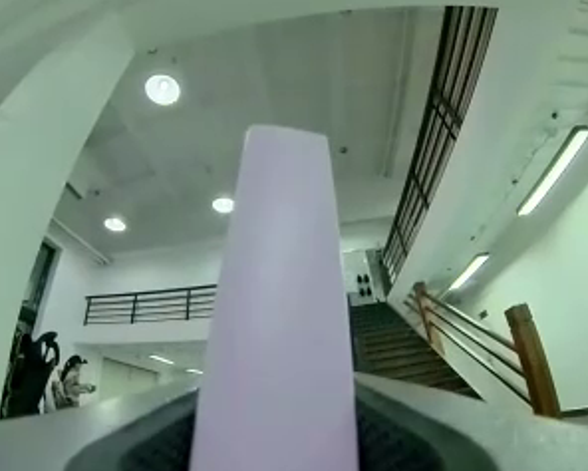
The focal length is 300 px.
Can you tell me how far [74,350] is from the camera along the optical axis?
5.93m

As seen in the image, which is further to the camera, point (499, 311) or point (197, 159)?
point (197, 159)

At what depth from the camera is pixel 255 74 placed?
503.1cm

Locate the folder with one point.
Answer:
[281, 364]

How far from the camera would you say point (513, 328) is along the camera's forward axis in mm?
2031

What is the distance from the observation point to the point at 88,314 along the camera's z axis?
6608 millimetres

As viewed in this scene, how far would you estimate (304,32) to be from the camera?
4.58 m

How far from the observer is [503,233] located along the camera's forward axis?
12.143ft

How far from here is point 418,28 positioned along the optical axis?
451.7cm

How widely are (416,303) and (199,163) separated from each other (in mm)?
5162

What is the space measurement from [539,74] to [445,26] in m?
1.30

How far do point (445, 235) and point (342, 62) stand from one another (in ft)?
12.43

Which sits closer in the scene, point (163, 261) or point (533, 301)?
point (533, 301)

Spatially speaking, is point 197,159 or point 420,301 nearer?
point 420,301

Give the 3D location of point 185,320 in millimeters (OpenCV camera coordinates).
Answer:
(-2446, 1955, 6422)

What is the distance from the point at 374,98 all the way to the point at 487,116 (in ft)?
13.71

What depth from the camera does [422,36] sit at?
15.145 feet

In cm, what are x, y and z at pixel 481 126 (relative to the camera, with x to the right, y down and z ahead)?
(159.4, -91.3, 222.3)
